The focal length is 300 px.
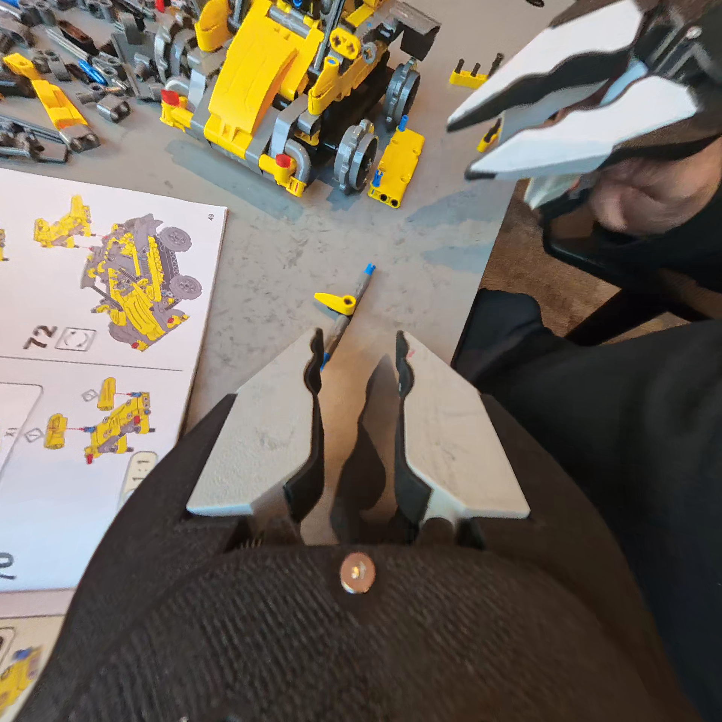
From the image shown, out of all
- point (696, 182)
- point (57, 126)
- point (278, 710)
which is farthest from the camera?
point (696, 182)

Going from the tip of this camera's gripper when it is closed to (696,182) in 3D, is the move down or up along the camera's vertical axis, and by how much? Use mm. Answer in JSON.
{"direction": "up", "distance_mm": 94}

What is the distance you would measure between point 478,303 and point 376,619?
1.028ft

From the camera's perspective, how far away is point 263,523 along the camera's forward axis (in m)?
0.064

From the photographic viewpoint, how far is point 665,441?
0.492 feet

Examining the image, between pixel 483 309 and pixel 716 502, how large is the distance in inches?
8.61

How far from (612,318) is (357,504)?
41.5 cm

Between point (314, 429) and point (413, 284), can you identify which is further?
point (413, 284)

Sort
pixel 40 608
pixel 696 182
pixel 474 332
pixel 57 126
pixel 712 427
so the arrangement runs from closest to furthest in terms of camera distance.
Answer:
pixel 40 608
pixel 712 427
pixel 57 126
pixel 696 182
pixel 474 332

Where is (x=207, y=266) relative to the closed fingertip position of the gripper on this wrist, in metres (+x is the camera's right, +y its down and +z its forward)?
(-0.081, -0.035, 0.009)

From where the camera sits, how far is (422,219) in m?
0.211

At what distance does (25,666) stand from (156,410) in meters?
0.082

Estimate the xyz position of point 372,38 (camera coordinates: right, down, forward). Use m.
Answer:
(0.007, -0.191, 0.179)

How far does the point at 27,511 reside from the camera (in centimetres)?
10.3

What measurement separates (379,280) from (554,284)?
1290mm

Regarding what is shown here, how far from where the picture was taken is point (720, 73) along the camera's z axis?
5.39 inches

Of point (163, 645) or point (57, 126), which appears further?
point (57, 126)

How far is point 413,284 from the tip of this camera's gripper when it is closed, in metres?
0.061

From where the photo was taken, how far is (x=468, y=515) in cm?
6.2

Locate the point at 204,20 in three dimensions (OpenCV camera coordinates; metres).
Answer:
(-0.078, -0.170, 0.151)

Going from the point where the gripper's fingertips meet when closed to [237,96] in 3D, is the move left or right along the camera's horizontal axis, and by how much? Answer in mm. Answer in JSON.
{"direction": "left", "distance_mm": 62}

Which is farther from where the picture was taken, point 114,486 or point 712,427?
point 712,427

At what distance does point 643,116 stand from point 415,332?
145mm

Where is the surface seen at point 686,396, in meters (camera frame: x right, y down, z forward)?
(0.174, 0.019, 0.162)

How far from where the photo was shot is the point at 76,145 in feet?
0.539

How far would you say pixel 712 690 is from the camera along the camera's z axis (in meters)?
0.105

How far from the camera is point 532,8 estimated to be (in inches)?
14.51
